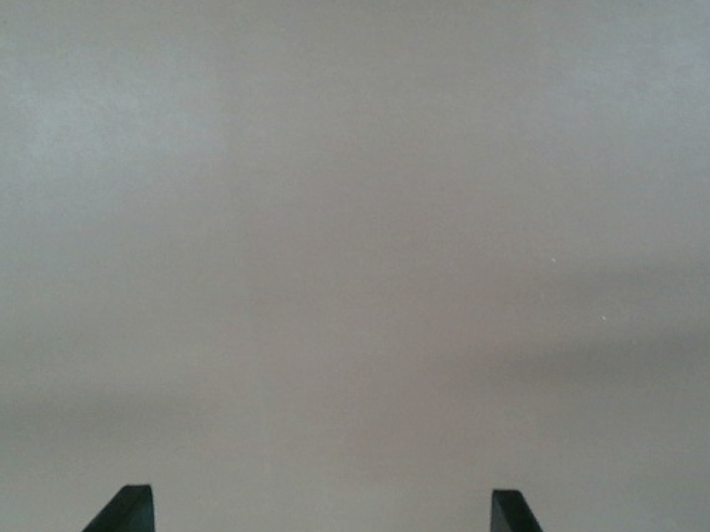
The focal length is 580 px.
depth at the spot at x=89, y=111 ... 54 centimeters
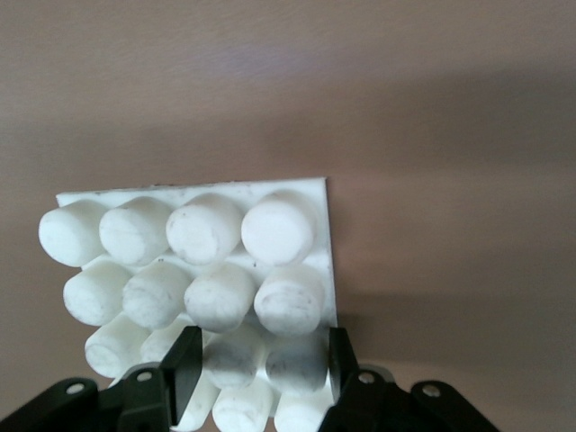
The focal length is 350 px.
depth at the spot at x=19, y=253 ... 19 centimeters
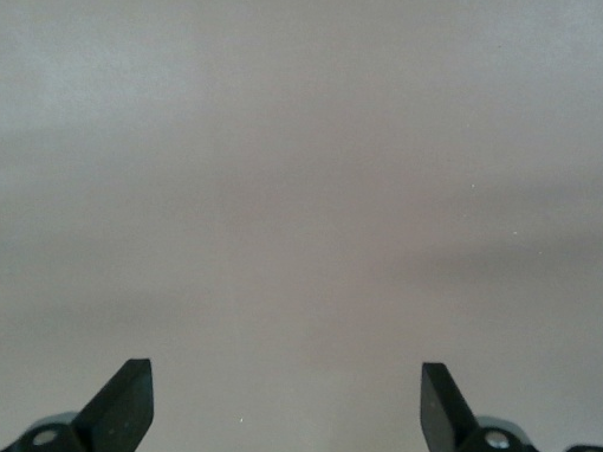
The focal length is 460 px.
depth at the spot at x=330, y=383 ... 60 centimeters
